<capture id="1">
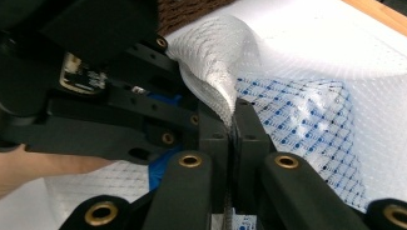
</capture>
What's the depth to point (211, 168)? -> 8.6cm.
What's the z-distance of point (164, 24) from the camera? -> 28.0cm.
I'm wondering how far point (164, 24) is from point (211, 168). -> 22.7cm.
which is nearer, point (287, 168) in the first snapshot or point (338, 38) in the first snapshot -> Point (287, 168) in the first snapshot.
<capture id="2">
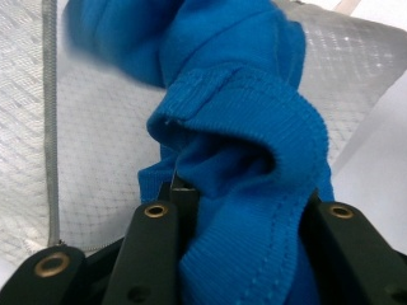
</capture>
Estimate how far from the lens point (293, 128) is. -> 6.9cm.
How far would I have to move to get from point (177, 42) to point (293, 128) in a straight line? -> 4.3cm.
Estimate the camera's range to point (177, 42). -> 8.4cm.
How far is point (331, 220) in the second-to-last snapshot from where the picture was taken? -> 6.5cm.
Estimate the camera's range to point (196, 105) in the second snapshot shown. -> 7.3cm.
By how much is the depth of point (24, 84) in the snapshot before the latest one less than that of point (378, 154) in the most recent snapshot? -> 14.0cm.
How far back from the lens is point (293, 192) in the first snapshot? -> 7.4cm.
